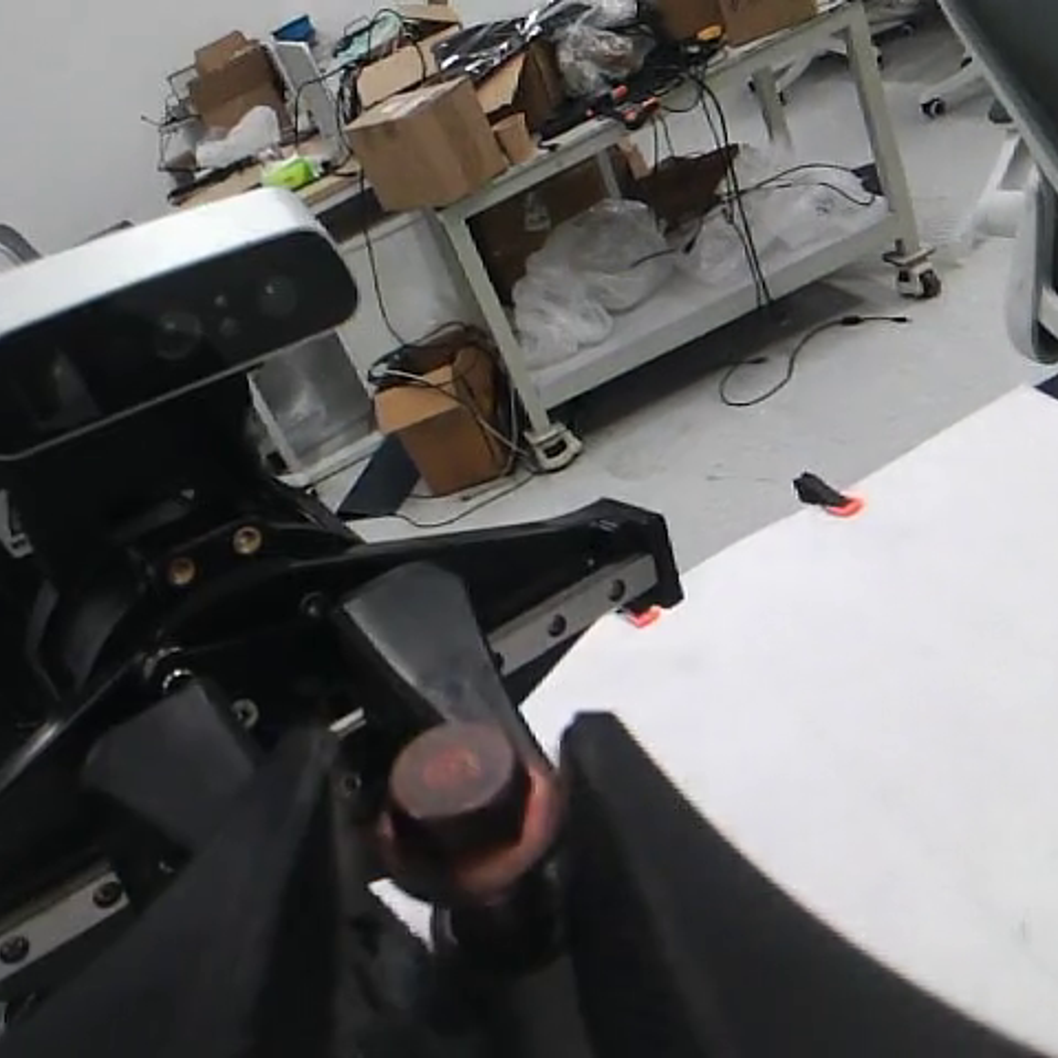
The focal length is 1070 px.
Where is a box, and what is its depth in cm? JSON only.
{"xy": [426, 148], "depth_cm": 204.4}
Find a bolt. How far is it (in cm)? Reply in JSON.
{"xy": [14, 948], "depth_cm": 18.3}
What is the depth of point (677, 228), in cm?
245.0
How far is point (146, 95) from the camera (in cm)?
347.2
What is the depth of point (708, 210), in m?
2.44
